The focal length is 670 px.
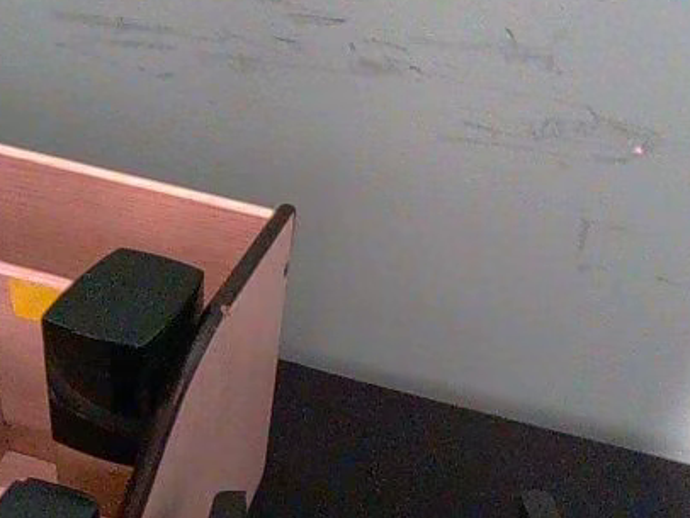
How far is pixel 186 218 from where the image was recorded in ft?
0.779

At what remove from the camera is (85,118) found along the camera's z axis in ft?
1.122

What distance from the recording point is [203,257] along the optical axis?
244 millimetres

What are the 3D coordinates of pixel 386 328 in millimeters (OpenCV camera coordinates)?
(23, 39, 368)

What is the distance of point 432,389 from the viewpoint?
0.382 metres

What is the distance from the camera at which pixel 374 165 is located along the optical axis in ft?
1.060

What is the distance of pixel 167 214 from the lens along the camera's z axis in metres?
0.239

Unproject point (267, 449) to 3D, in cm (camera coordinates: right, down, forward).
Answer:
(-3.7, 9.1, 31.5)

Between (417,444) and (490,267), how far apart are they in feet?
0.316

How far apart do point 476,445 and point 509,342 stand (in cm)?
5.8

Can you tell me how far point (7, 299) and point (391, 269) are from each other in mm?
193

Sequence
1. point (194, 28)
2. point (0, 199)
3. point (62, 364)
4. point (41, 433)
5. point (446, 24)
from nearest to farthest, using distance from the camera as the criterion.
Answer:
1. point (62, 364)
2. point (41, 433)
3. point (0, 199)
4. point (446, 24)
5. point (194, 28)

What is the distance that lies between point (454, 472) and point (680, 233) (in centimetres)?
15.5

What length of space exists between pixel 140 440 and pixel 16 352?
0.076 metres

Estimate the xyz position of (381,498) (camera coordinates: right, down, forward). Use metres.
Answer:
(0.017, 0.110, 0.299)

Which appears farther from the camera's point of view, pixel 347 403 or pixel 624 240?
pixel 347 403

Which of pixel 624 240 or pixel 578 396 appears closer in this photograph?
pixel 624 240

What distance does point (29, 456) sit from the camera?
240 mm

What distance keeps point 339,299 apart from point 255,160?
0.087 meters

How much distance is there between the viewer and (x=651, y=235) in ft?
1.024

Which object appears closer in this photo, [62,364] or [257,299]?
[62,364]

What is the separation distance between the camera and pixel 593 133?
0.969ft

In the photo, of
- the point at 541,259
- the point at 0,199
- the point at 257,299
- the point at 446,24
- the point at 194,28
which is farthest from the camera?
the point at 541,259
